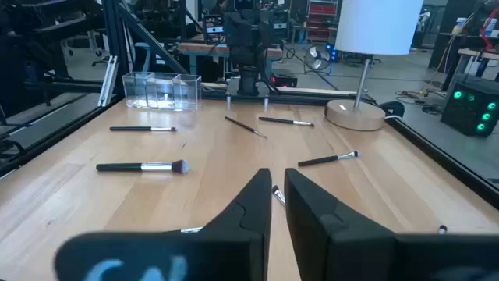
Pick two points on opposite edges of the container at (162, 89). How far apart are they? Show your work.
Physical span ≈ 18.9 cm
Edges: (124, 88), (199, 94)
Span in pixels = √((199 - 124)² + (94 - 88)²) = 75 px
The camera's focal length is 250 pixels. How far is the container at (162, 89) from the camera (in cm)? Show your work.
Depth = focal length × physical span / span in pixels = 250 × 18.9 / 75 = 63.0 cm
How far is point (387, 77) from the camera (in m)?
4.466
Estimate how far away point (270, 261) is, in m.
0.256
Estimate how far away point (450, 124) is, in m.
3.123
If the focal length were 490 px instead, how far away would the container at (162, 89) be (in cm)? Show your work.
Depth = focal length × physical span / span in pixels = 490 × 18.9 / 75 = 123.5 cm
